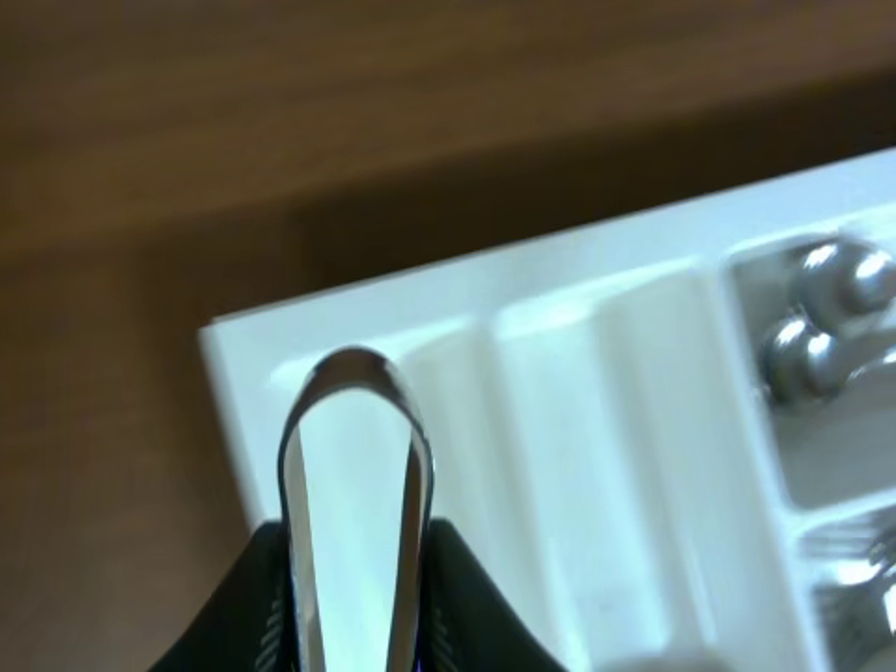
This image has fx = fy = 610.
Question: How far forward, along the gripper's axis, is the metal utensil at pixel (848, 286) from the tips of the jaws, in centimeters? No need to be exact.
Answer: About 15cm.

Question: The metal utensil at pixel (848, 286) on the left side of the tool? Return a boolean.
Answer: False

